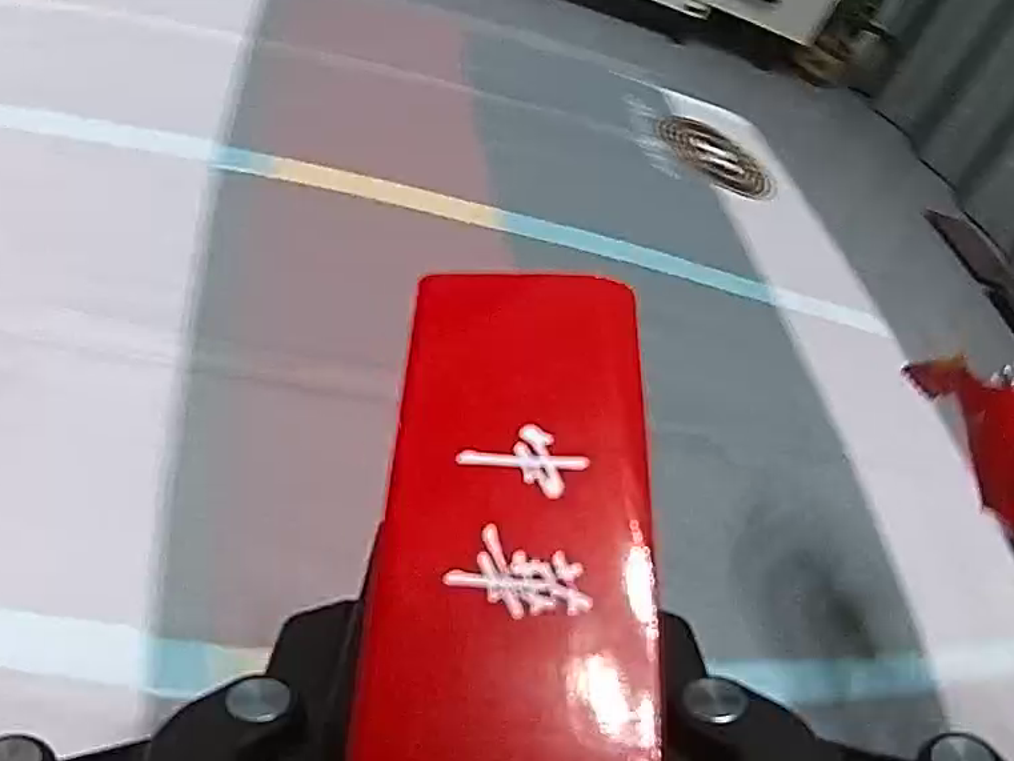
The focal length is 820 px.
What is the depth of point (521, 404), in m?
0.07
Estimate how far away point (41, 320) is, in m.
0.23
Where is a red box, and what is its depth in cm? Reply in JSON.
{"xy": [509, 655], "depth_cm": 5.9}
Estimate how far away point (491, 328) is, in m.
0.08
